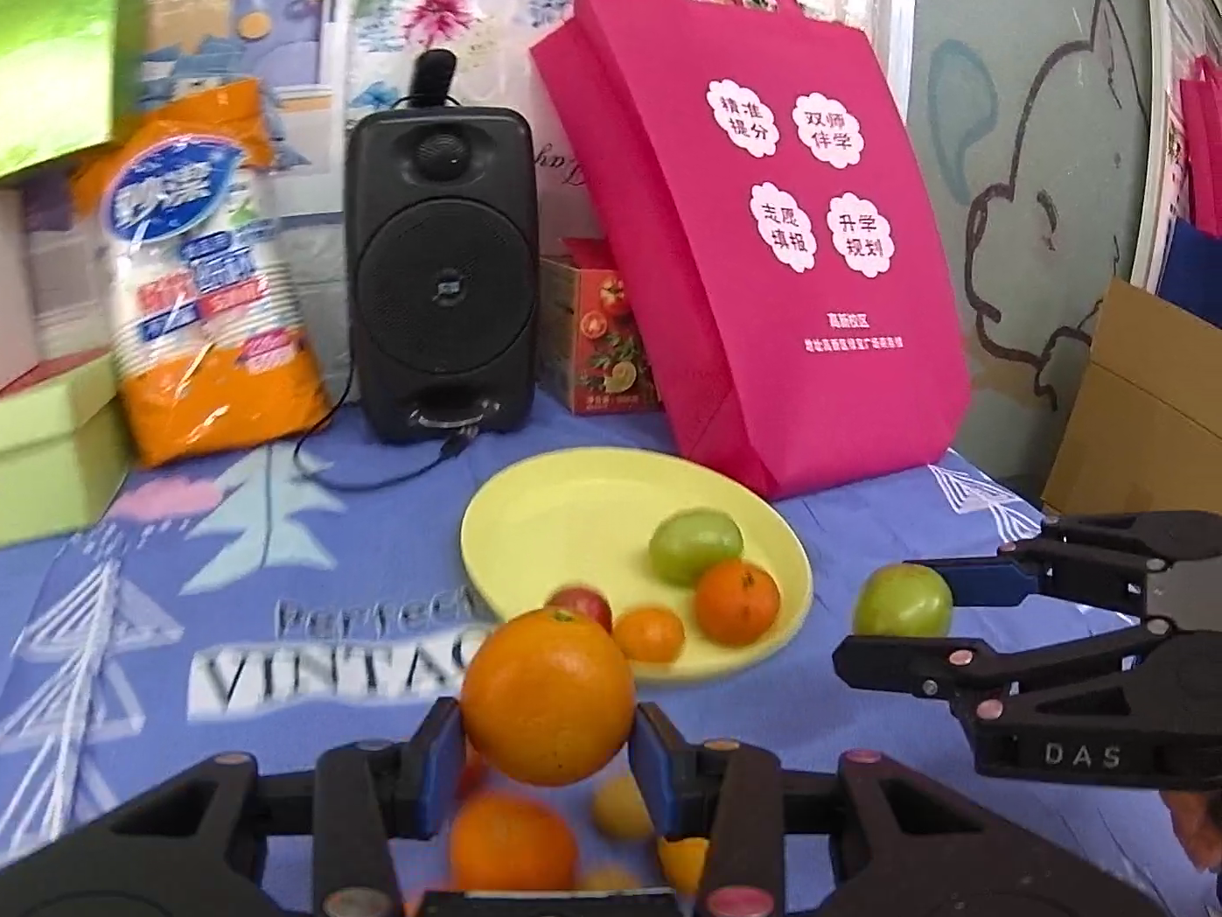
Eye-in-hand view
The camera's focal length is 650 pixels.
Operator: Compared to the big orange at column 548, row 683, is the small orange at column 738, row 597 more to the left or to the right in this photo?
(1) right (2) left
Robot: (1)
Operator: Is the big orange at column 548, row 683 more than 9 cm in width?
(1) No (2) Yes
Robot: (1)
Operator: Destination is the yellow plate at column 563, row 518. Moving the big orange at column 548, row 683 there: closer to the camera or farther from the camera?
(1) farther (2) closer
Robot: (1)
